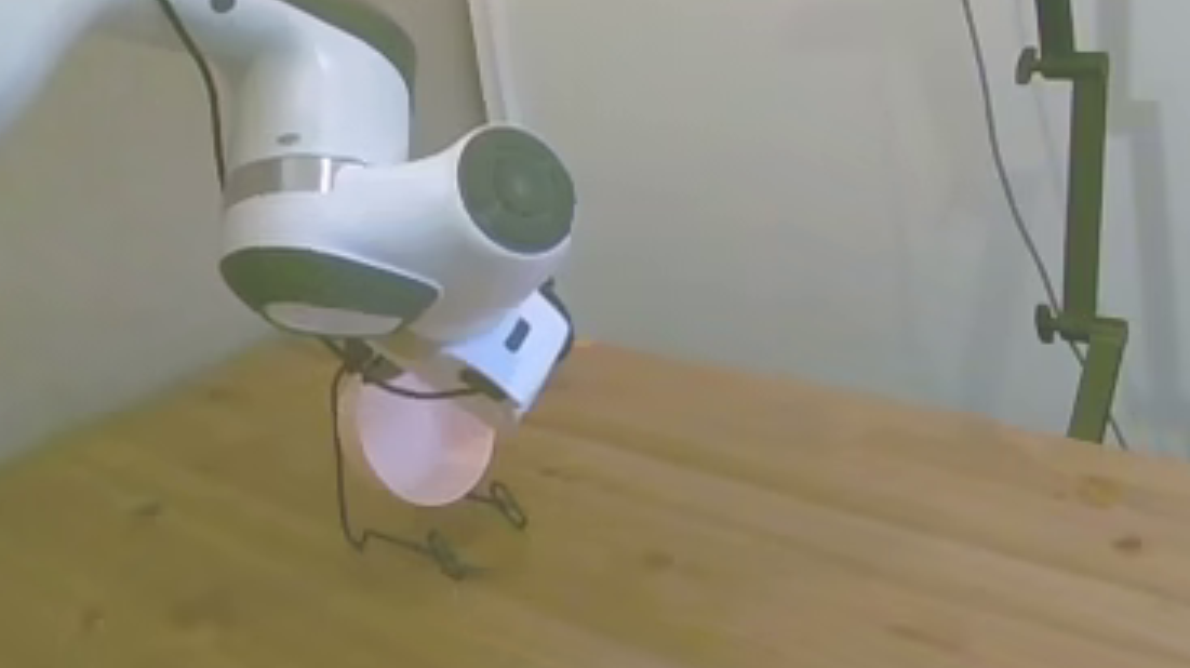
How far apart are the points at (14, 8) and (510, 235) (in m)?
0.24
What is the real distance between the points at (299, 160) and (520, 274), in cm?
12.3
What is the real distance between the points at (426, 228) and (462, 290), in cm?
4.8
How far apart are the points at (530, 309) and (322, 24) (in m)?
0.22
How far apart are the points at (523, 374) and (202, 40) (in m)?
0.27
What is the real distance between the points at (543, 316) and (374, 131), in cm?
18.3
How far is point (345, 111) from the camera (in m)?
0.65
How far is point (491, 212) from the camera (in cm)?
61.8
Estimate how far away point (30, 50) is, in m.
0.51
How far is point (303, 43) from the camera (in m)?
0.66
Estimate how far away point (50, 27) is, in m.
0.52
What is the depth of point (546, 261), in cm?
63.9
